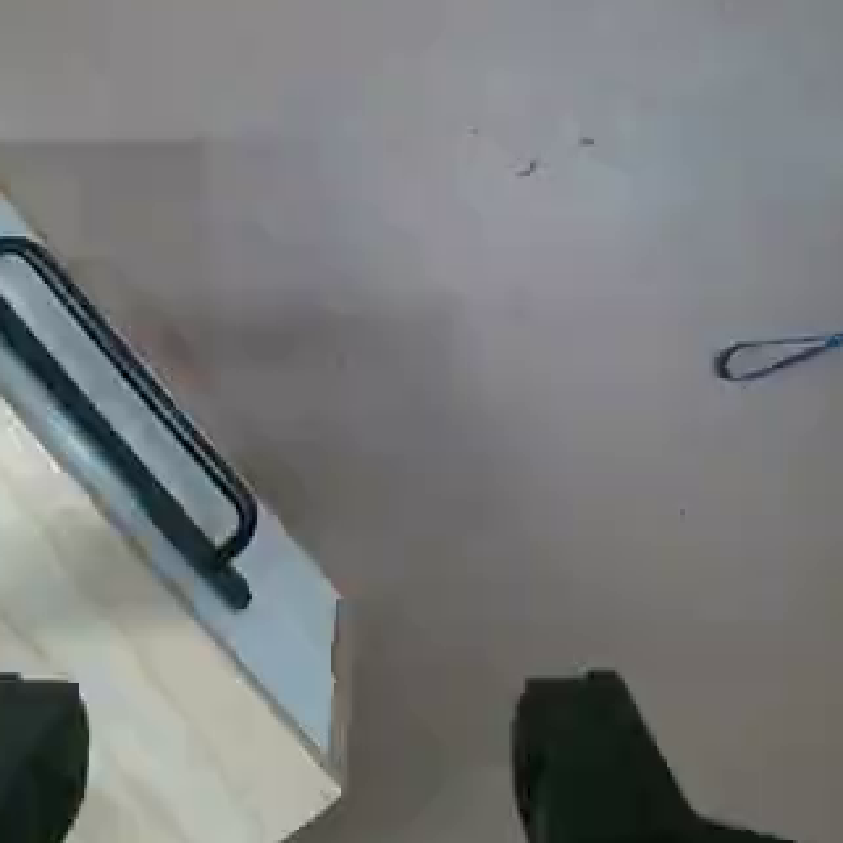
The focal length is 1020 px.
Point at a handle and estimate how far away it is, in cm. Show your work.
Pixel: (214, 558)
Opposite edges: (77, 424), (146, 367)
Apparent size = sqrt((146 - 77)^2 + (424 - 367)^2) = 89 px
Real size ≈ 3.6 cm
Depth = focal length * real size / apparent size = 1020 * 3.6 / 89 = 41.3 cm
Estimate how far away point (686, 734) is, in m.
0.618
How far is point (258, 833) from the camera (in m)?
0.398
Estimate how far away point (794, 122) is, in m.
0.564
